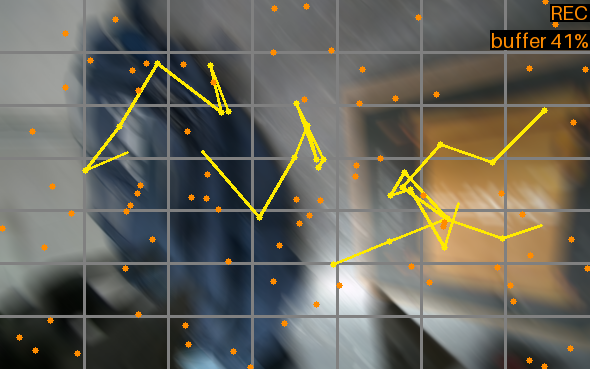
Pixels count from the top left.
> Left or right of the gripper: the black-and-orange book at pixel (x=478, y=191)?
I'm going with right.
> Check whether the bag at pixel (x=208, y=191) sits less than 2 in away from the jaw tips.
No
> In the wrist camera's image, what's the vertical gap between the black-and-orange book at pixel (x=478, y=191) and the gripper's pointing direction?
Offset is 1.1 in up.
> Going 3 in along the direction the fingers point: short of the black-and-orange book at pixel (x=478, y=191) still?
No
